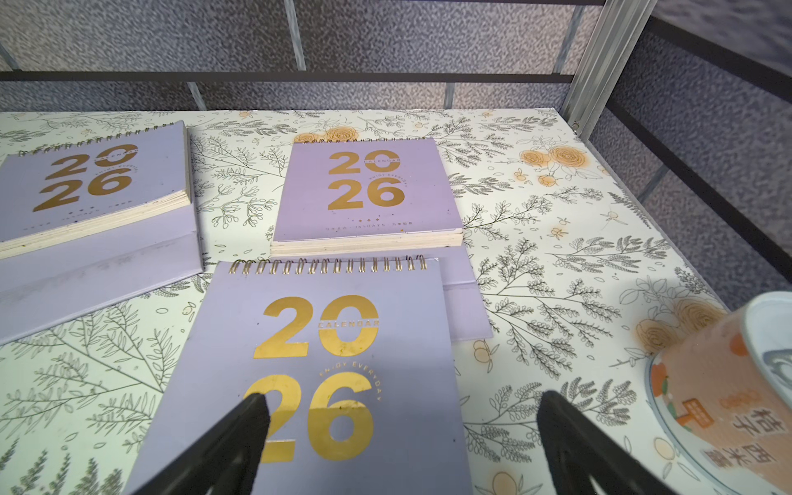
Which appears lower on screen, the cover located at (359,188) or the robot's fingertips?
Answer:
The robot's fingertips are lower in the picture.
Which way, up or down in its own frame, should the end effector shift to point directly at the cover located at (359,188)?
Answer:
For pointing at the cover located at (359,188), the required vertical shift in the gripper's own frame is up.
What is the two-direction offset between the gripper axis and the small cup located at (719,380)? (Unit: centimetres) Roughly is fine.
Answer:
Move the gripper 15 centimetres to the right and 2 centimetres down.
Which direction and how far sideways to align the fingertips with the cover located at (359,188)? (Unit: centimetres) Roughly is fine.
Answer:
Close to 4 centimetres to the left.
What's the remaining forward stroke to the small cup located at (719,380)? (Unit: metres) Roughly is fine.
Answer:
Close to 0.03 metres.
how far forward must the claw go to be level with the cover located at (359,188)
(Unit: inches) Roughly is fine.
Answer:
I'd say 7 inches.
